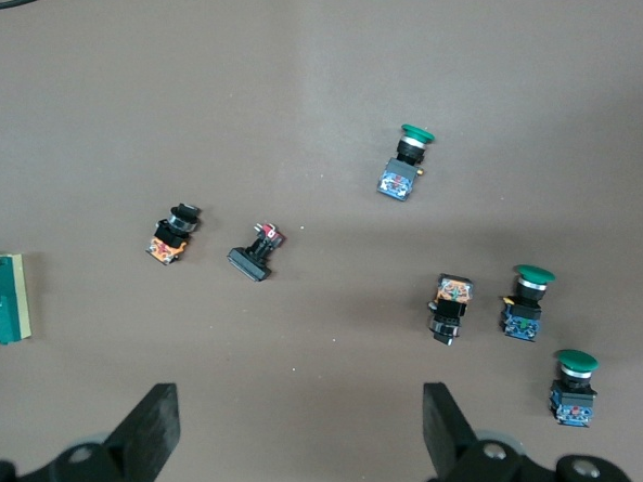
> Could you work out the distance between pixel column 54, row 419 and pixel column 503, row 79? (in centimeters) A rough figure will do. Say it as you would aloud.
seventy-six centimetres
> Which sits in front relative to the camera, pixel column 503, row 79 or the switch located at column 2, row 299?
pixel column 503, row 79
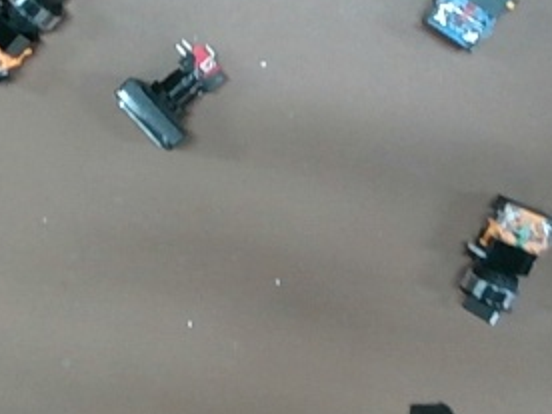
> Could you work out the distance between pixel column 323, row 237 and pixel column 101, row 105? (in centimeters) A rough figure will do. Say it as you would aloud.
seventeen centimetres
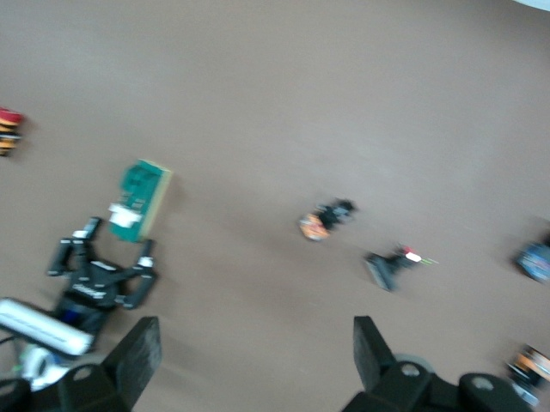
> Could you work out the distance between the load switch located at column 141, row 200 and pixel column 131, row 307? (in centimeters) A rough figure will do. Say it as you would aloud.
sixteen centimetres
